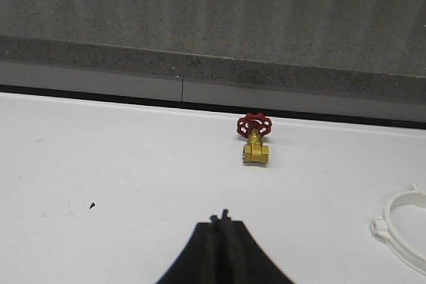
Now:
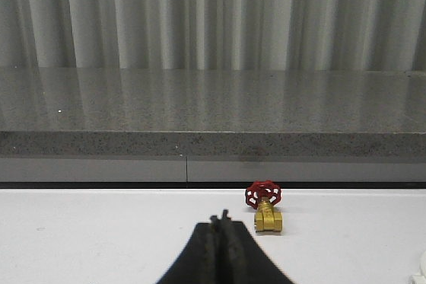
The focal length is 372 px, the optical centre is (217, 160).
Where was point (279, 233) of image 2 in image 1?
[264, 165]
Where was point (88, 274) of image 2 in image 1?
[87, 191]
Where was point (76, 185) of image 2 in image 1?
[71, 95]
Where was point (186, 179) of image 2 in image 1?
[181, 99]
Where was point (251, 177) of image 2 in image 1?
[245, 103]
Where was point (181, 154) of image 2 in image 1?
[177, 75]
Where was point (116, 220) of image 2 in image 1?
[111, 138]
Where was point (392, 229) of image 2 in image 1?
[368, 169]
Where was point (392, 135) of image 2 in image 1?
[389, 77]
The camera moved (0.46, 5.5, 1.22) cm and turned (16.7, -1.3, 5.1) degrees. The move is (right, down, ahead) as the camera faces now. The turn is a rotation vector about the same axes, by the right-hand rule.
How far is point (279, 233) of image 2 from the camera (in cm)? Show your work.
In image 1: (264, 165)
Lens distortion: small
With the camera's turn undone = (264, 165) rotated by (-16.7, 1.3, -5.1) degrees = (280, 272)
Parallax in y = 272 - 233 = 39 px
Pixels from centre = 272 - 160 = 112 px
Depth = (focal length * move down - pixels from centre * move ahead) / parallax = (372 * 5.5 - 112 * 1.22) / 39 = (2046 - 136.64) / 39 = 1909.36 / 39 = 49.0 cm
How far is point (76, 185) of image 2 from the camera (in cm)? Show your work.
In image 1: (71, 95)
Lens distortion: small
With the camera's turn undone = (71, 95) rotated by (-16.7, 1.3, -5.1) degrees = (81, 217)
Parallax in y = 217 - 185 = 32 px
Pixels from centre = 217 - 160 = 57 px
Depth = (focal length * move down - pixels from centre * move ahead) / parallax = (372 * 5.5 - 57 * 1.22) / 32 = (2046 - 69.54) / 32 = 1976.46 / 32 = 61.8 cm
